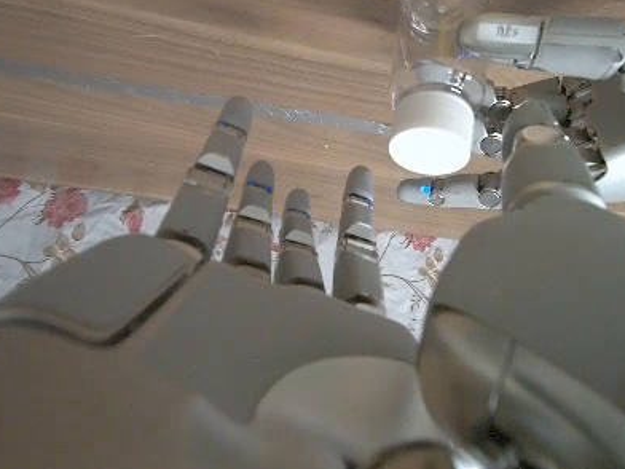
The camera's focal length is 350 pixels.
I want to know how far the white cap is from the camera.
0.15 meters

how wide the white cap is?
0.03 meters

